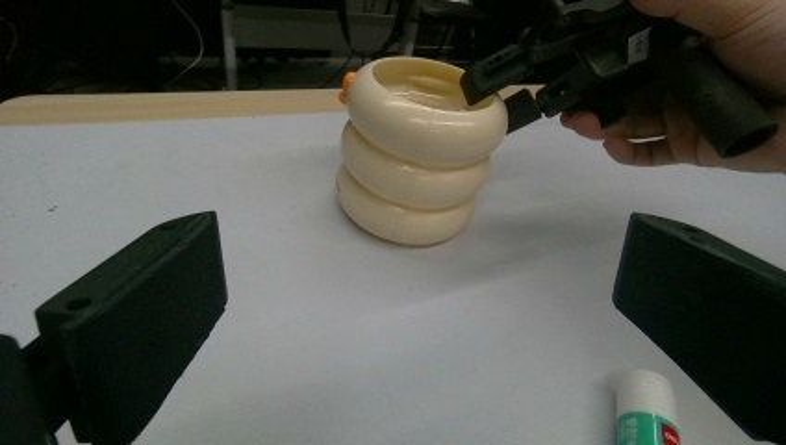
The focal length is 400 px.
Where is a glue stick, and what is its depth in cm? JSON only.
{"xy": [646, 394], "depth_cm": 20.0}
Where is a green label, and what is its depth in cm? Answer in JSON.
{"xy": [636, 421], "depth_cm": 18.9}
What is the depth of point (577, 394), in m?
0.217
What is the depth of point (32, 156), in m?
0.278
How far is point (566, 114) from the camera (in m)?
0.259
